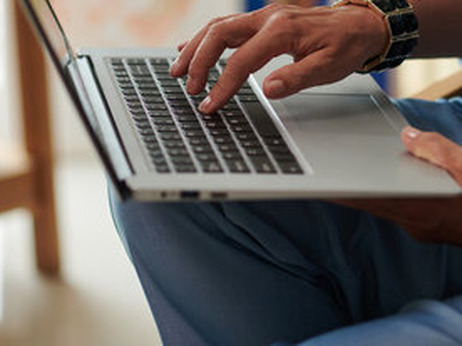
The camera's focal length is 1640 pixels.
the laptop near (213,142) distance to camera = 105 centimetres
